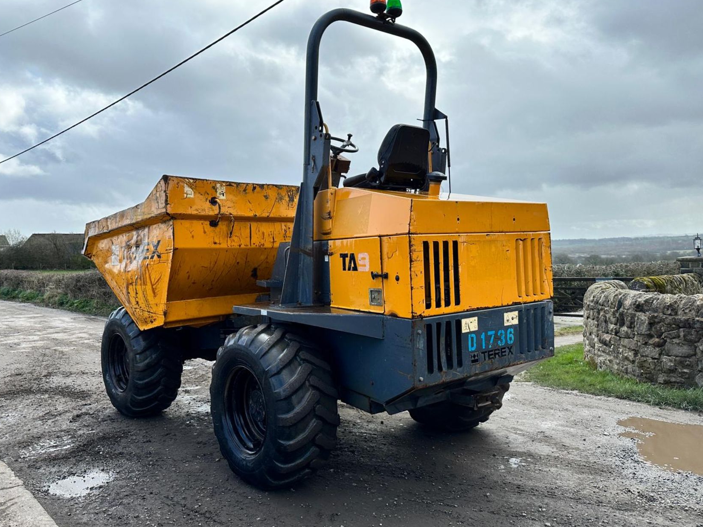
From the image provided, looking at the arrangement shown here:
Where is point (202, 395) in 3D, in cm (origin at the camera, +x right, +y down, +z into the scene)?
(-177, 157, 656)

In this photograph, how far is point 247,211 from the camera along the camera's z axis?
506cm

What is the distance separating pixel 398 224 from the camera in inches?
133

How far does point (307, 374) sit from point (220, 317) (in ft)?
6.10

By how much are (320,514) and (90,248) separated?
15.0ft

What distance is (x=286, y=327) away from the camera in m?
3.96

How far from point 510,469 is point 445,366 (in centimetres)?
141

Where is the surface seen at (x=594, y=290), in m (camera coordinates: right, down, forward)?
(3.58, 0.39, 8.38)

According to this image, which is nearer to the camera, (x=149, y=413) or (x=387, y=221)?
(x=387, y=221)

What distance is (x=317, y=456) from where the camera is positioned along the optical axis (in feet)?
12.1

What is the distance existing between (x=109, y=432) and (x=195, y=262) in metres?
1.92

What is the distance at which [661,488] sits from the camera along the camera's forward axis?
402 centimetres

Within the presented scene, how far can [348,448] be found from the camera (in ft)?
15.6

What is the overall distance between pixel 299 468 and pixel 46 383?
17.0 feet

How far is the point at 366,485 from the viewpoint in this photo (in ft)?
13.3

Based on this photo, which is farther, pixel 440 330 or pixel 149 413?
pixel 149 413

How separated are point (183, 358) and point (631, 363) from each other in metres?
5.34

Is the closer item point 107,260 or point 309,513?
point 309,513

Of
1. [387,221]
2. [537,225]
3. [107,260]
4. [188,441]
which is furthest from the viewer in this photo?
[107,260]

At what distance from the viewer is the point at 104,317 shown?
15.8 m

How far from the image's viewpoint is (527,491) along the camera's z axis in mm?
3931

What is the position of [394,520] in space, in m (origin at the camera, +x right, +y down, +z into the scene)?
(0.27, 1.62, 3.54)

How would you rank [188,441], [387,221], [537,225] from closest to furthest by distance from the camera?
[387,221] < [537,225] < [188,441]
